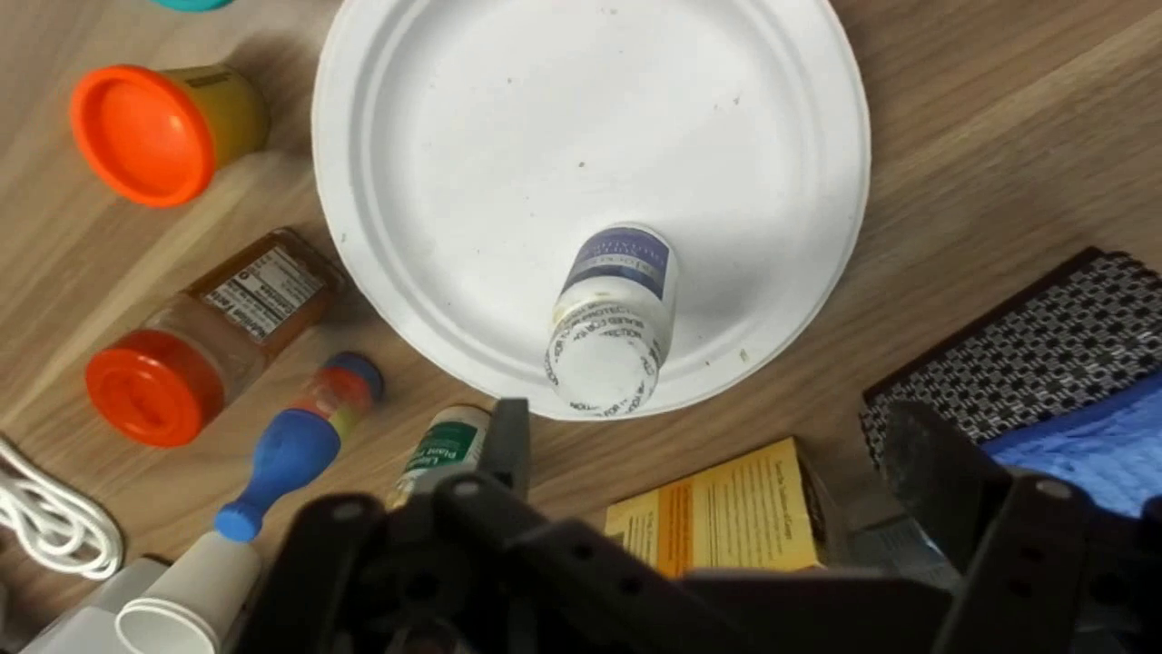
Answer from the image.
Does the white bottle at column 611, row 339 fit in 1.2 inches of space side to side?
no
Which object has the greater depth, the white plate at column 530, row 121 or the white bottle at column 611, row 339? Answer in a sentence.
That would be the white plate.
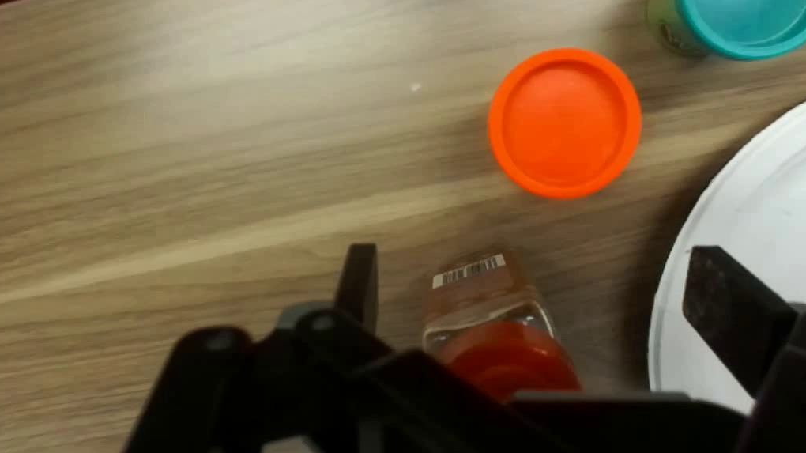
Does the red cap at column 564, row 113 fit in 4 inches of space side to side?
yes
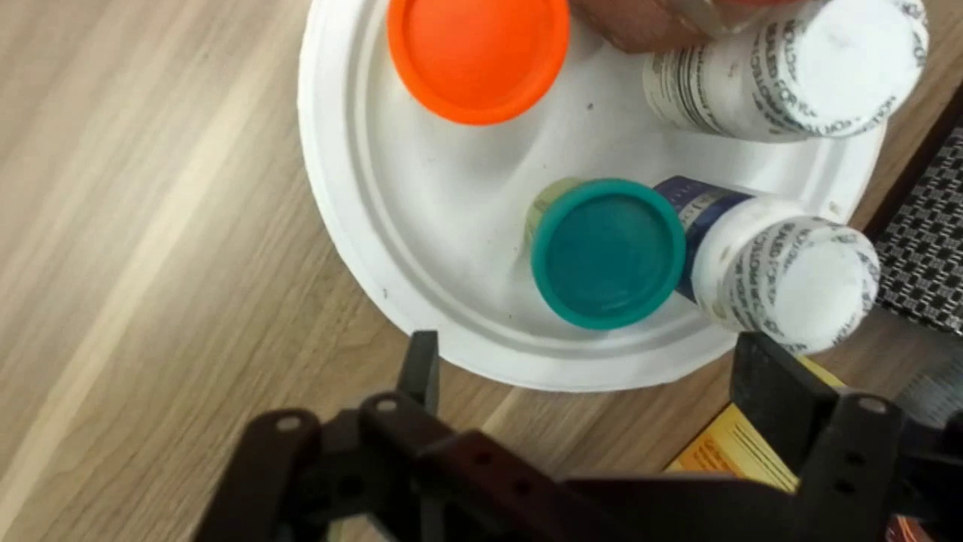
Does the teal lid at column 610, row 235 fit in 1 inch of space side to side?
no
